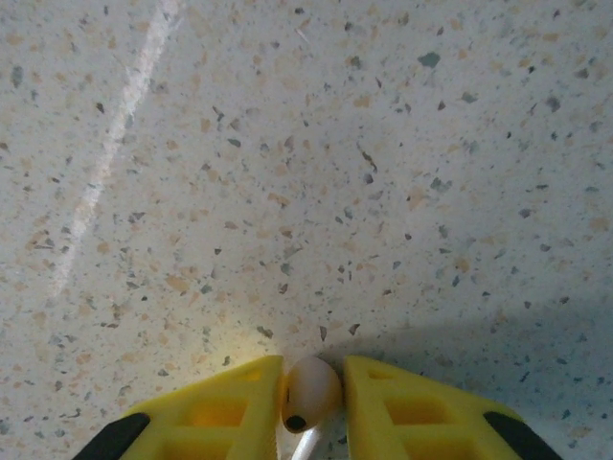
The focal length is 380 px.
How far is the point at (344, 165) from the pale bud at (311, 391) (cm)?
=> 5.1
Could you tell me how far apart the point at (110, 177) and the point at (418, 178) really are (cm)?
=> 7.1
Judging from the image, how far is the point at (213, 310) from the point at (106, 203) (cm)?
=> 3.6
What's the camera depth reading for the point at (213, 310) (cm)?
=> 9.2
